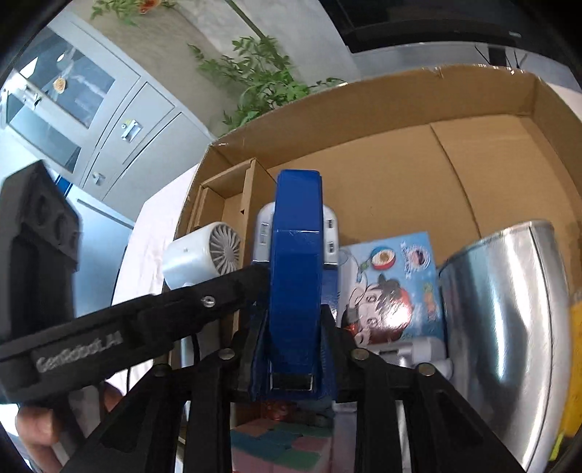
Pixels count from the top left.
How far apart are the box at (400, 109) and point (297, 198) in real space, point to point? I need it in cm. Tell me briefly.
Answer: Just about 16.6 cm.
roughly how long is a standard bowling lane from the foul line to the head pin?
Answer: it's about 18.3 metres, or 60 feet.
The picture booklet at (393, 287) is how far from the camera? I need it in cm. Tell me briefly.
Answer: Looks like 12.9 cm.
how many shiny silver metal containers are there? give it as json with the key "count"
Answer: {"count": 1}
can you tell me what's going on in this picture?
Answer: a black robotic gripper is holding something blue over a cardboard box full of assorted items.
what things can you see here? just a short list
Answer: a black gripper, a blue block, a cardboard box, a shiny metal container, a picture booklet, a green plant
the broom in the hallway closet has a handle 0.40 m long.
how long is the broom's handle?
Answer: the broom's handle is 0.40 m long.
